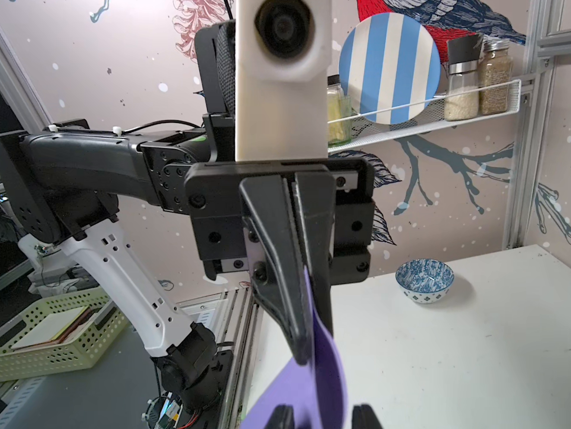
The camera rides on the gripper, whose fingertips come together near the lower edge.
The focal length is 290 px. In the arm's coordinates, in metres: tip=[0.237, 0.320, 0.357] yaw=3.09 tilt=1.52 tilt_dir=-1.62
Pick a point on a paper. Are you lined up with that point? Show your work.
Paper: at (320, 367)
Spot straight below the gripper: (322, 418)
Error right in the picture: about 0.002 m
Error up in the picture: about 0.007 m
Picture right, in the arm's axes = (cos(yaw), sin(yaw)) = (cos(3.09), sin(3.09)) = (-0.999, 0.052)
Picture up, in the arm's axes = (-sin(yaw), cos(yaw)) = (-0.052, -0.999)
Move = error right * picture right + error up * picture up = 0.002 * (-0.999, 0.052) + 0.007 * (-0.052, -0.999) = (-0.002, -0.007) m
Target = tip + move = (0.237, 0.320) + (-0.002, -0.007) = (0.235, 0.313) m
Length of the move = sqrt((-0.002)^2 + (-0.007)^2) = 0.007 m
Lined up (within 0.02 m)? 0.007 < 0.02, so yes
